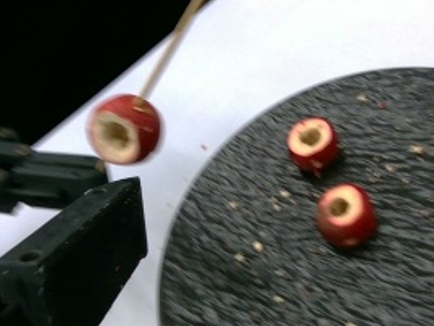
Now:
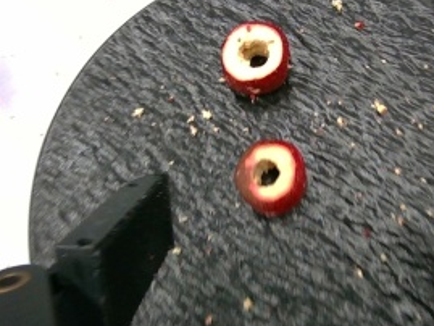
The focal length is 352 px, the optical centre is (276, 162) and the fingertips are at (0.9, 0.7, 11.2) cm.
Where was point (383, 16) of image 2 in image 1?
[398, 95]
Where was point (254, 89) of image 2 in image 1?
[316, 162]
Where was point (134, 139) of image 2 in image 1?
[234, 222]
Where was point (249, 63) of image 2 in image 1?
[308, 146]
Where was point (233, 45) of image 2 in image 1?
[294, 136]
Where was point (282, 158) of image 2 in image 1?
[350, 193]
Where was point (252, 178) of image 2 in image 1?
[328, 213]
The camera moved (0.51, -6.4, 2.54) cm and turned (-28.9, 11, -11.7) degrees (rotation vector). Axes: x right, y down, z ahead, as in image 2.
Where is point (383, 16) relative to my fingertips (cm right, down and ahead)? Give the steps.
In image 1: (398, 95)
Lens distortion: small
Corrected for the turn = (398, 95) rotated by (28.9, -11, 11.7) degrees = (378, -89)
Parallax in y = -89 - 16 = -105 px
Pixels from centre = -89 - 162 = -251 px
Depth = (focal length * move down - pixels from centre * move ahead) / parallax = (352 * (-6.4) - (-251) * 2.54) / (-105) = (-2252.8 - (-637.54)) / (-105) = -1615.26 / (-105) = 15.4 cm
Right of the camera = (x - centre x) * depth / focal length = (383 - 276) * 15.4 / 352 = 4.7 cm
Down from the camera = (y - centre y) * depth / focal length = (16 - 162) * 15.4 / 352 = -6.4 cm
Offset = (right, down, depth) - fingertips = (4.7, -6.4, 15.4) - (0.9, 0.7, 11.2) = (3.8, -7.1, 4.2) cm
Would the fingertips close on that exact spot? no
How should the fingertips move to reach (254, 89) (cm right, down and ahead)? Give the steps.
In image 1: (316, 162)
Lens distortion: small
Corrected for the turn = (316, 162) rotated by (28.9, -11, 11.7) degrees = (267, -29)
Parallax in y = -29 - 89 = -118 px
Pixels from centre = -29 - 162 = -191 px
Depth = (focal length * move down - pixels from centre * move ahead) / parallax = (352 * (-6.4) - (-191) * 2.54) / (-118) = (-2252.8 - (-485.14)) / (-118) = -1767.66 / (-118) = 15.0 cm
Right of the camera = (x - centre x) * depth / focal length = (254 - 276) * 15.0 / 352 = -0.9 cm
Down from the camera = (y - centre y) * depth / focal length = (89 - 162) * 15.0 / 352 = -3.1 cm
Offset = (right, down, depth) - fingertips = (-0.9, -3.1, 15.0) - (0.9, 0.7, 11.2) = (-1.8, -3.8, 3.8) cm
Would the fingertips close on that exact spot? no
